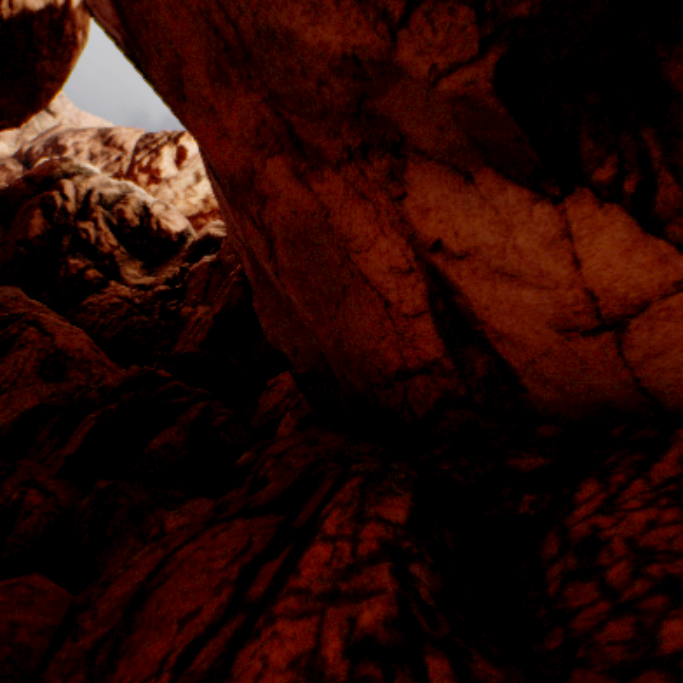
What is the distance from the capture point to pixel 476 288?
23.7 feet

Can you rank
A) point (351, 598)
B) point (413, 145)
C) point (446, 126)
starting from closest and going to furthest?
point (351, 598), point (446, 126), point (413, 145)

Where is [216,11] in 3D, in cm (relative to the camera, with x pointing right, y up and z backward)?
(-148, 394, -652)

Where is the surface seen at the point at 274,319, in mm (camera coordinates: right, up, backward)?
(-1548, 533, -13004)

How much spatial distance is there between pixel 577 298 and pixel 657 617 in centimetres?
357

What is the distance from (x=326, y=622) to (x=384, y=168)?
17.1 ft

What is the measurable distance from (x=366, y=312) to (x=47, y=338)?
1920 cm

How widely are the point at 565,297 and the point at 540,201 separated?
1147 mm

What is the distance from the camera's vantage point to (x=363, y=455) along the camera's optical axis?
8.00 m

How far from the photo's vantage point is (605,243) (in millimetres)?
5688

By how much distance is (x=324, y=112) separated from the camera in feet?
22.7

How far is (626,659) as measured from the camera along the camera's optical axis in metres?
3.37

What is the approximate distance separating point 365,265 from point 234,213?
11.6 feet

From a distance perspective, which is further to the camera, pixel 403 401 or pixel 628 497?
pixel 403 401

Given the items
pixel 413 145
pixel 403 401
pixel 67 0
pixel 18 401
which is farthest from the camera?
pixel 67 0

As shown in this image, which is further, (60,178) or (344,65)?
(60,178)

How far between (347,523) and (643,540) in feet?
7.76

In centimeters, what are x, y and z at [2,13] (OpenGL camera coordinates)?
(-1316, 1281, -2151)

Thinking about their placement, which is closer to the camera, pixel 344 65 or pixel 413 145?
pixel 344 65

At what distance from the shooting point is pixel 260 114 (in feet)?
24.8

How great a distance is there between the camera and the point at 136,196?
37651mm

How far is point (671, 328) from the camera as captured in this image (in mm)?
5699

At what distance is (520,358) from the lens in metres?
7.35
